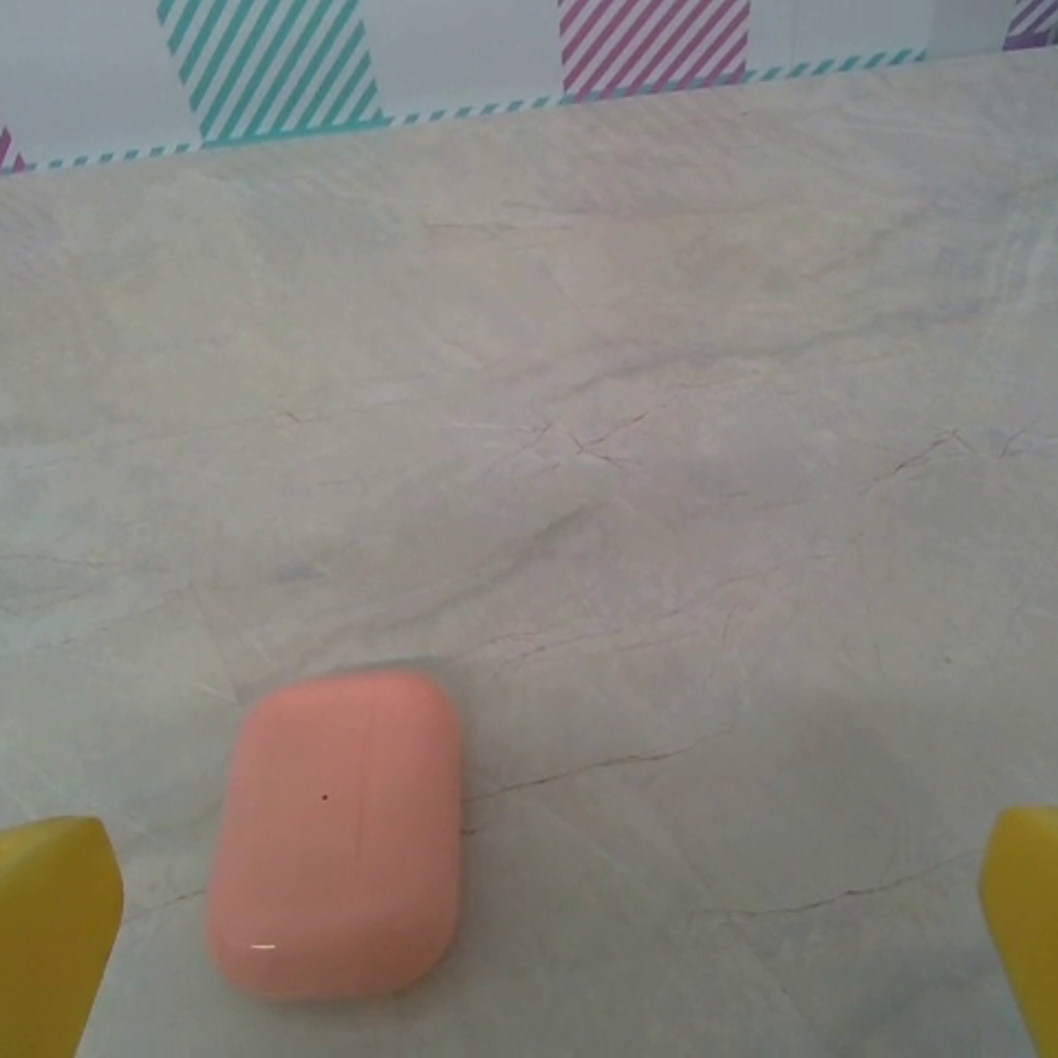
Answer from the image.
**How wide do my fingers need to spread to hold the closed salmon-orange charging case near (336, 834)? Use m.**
Around 0.04 metres

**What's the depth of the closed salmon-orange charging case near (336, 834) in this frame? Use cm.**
Around 15 centimetres

